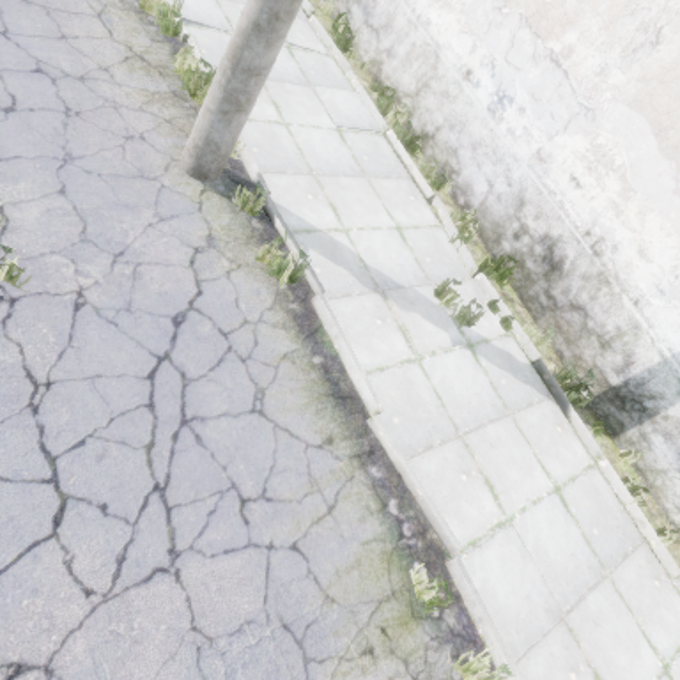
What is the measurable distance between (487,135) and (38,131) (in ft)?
20.4

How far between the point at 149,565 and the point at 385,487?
2.27 meters

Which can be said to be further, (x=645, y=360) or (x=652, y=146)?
(x=645, y=360)

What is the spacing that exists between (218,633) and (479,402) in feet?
12.9

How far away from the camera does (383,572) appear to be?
515cm

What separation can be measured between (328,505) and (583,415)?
173 inches

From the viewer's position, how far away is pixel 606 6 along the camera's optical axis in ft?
22.7

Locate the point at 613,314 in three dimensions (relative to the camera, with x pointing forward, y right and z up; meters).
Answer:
(7.60, 3.73, 0.38)

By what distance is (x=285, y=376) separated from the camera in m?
5.73

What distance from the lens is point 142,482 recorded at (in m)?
4.54

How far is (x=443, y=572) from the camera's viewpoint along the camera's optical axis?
5456 millimetres

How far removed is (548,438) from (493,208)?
12.0 feet

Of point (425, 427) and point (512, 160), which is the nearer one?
point (425, 427)

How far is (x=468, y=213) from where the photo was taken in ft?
29.3

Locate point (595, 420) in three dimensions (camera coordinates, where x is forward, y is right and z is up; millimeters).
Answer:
(7959, 3596, -1092)

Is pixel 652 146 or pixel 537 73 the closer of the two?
pixel 652 146

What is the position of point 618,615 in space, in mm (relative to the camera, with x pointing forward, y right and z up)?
(6260, 3000, -2913)

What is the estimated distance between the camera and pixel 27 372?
178 inches

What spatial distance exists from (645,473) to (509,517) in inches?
107

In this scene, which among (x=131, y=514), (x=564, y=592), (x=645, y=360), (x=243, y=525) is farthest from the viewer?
(x=645, y=360)

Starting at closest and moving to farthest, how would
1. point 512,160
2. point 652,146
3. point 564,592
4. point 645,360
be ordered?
point 564,592 < point 652,146 < point 645,360 < point 512,160

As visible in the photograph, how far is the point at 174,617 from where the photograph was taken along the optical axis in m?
4.19

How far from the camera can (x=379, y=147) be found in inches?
355
